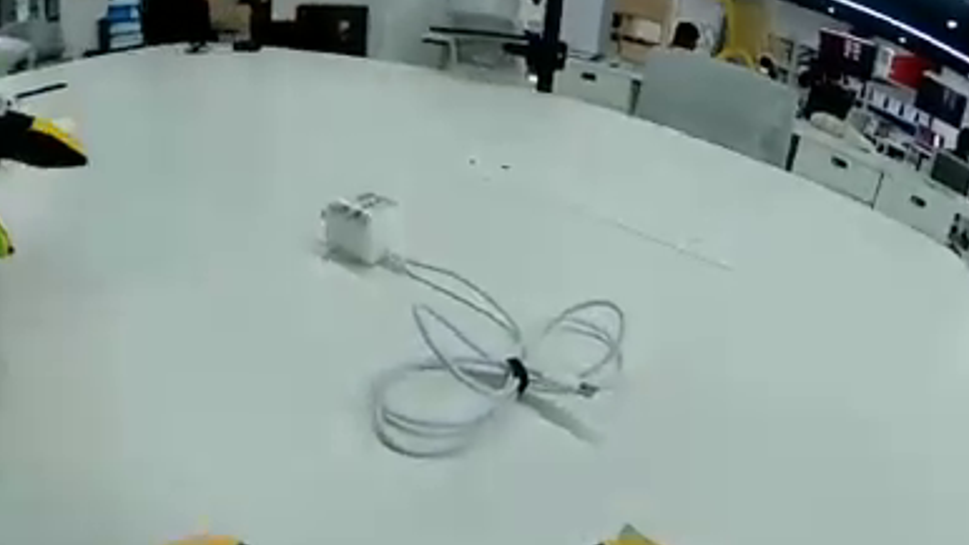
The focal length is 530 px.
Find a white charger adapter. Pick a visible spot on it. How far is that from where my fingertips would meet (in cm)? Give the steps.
Where the fingertips would meet: pixel (460, 499), depth ≈ 12.8 cm
White charger adapter: pixel (367, 222), depth ≈ 31.7 cm
Ahead = object depth - fingertip depth = 31.7 - 12.8 = 18.9 cm
Right of the fingertips ≈ -4.0 cm
Down from the fingertips ≈ -9.2 cm
Distance = sqrt(ahead^2 + right^2 + down^2) = sqrt(18.9^2 + (-4.0)^2 + (-9.2)^2) = 21.4 cm
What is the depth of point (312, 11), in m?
2.79
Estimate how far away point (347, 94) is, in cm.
83.0
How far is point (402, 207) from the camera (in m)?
0.42
